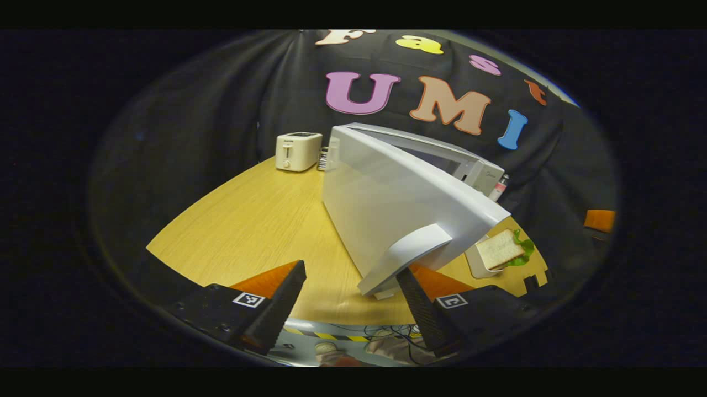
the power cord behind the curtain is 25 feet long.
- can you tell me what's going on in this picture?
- a two-fingered gripper is in front of a wooden table with a white microwave, a toaster and a sandwich on it, with colorful letters on a black curtain behind.
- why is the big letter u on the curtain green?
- it's not green, it's purple
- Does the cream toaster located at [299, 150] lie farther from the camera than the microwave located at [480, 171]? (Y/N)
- Y.
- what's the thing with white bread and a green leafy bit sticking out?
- that's a sandwich.
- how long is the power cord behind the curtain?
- 25 feet
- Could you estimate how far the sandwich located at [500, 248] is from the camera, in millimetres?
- ~255 millimeters.
